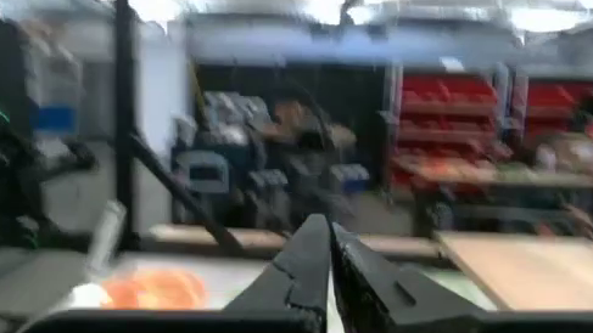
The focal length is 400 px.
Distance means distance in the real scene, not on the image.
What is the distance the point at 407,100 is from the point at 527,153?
3.630 feet

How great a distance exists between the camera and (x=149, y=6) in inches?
152.37

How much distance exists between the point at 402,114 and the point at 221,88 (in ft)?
5.904

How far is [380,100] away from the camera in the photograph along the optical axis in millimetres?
3885

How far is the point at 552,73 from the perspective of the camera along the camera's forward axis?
150.32 inches

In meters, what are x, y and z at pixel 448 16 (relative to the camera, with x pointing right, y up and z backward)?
(1.527, 1.511, -3.979)

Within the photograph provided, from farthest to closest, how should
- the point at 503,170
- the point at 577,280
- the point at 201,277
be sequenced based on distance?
the point at 503,170 > the point at 201,277 > the point at 577,280

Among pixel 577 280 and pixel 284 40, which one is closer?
pixel 577 280

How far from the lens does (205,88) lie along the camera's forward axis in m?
3.963

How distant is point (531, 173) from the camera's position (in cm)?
292.6

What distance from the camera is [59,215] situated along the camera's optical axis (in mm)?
3369

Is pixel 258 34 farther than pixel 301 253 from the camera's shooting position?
Yes

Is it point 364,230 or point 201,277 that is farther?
point 364,230

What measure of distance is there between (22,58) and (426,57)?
3.465m

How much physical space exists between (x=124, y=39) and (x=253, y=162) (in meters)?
2.021

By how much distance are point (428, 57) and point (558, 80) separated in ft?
3.919

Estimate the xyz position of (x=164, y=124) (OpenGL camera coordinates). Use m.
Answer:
(-1.363, 0.435, -4.037)

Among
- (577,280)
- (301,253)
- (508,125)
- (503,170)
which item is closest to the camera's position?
(301,253)

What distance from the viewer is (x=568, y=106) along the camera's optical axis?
3679 millimetres

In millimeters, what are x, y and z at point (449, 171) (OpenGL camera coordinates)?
(1122, -40, -2929)

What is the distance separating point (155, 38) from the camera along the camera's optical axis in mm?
4046

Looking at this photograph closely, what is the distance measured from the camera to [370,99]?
389.1 centimetres

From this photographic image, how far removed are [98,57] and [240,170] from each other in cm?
237.5
